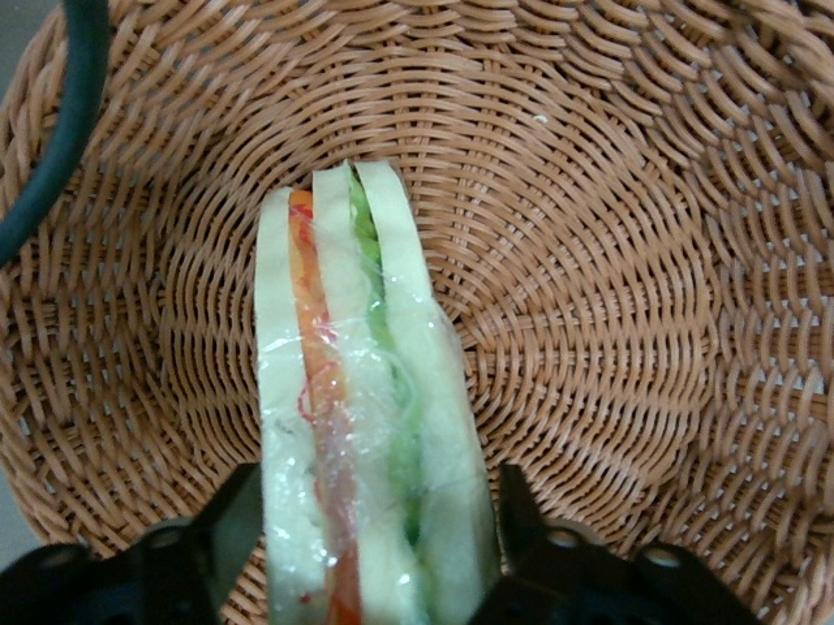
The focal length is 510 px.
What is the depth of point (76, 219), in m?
0.170
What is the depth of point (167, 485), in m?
0.204
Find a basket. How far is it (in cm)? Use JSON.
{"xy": [588, 261], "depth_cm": 17.8}
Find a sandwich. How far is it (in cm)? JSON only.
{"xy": [359, 429], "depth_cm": 11.7}
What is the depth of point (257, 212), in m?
0.188
